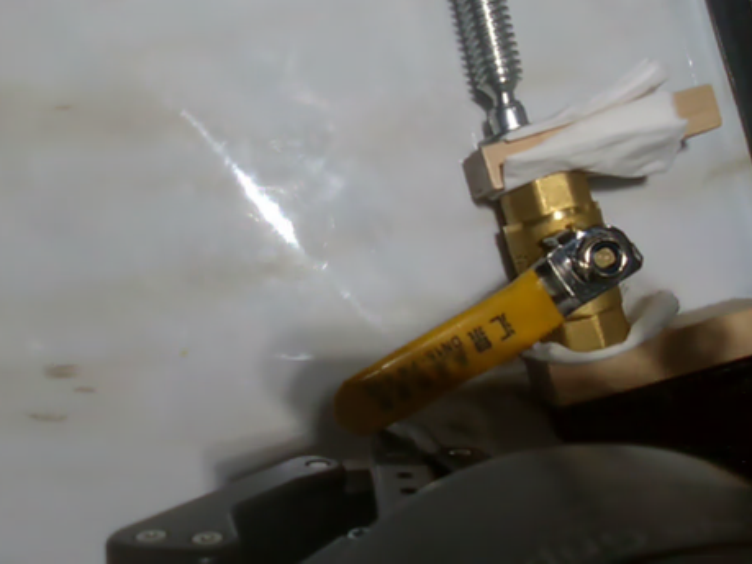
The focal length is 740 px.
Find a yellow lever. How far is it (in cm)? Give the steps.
Pixel: (593, 259)
Edge pixels: (345, 427), (624, 237)
Apparent size = √((624 − 345)² + (427 − 237)²) = 338 px
Physical size ≈ 9.7 cm
Depth = focal length × physical size / apparent size = 740 × 9.7 / 338 = 21.2 cm
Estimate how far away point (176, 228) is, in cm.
26.7
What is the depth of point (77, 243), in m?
0.27
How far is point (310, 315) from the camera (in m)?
0.27
